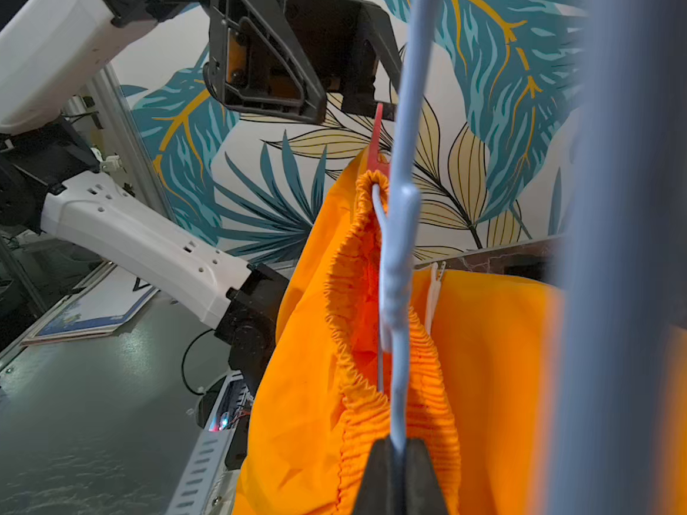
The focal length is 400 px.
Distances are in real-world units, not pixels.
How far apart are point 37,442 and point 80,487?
126 millimetres

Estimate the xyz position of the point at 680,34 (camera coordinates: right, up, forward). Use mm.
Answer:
(40, 25, 41)

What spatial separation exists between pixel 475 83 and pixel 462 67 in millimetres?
33

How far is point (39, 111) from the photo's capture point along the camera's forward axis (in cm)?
38.3

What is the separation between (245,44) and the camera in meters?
0.223

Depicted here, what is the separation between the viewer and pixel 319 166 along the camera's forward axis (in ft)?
2.342

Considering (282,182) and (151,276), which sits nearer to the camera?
(151,276)

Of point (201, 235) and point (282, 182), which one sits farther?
point (201, 235)

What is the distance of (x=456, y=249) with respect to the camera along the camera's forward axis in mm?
763

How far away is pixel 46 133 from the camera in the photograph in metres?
0.423

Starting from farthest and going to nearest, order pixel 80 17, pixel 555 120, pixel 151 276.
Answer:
pixel 555 120 > pixel 151 276 > pixel 80 17

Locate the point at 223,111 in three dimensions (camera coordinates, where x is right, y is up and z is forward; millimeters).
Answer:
(-198, 232, 689)

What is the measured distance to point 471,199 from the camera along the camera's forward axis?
0.710 metres

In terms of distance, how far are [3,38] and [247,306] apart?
0.286 meters

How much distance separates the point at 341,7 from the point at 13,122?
0.322 m

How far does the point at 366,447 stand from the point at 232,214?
70.3 centimetres

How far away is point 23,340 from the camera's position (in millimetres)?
797

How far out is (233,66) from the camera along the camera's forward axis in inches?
8.99

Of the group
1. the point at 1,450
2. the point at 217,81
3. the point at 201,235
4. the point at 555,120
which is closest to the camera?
the point at 217,81

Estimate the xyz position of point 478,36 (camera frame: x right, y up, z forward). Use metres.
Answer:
(0.213, 0.325, 0.582)

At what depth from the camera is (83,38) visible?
0.326 m

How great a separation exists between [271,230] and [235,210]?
2.88 inches
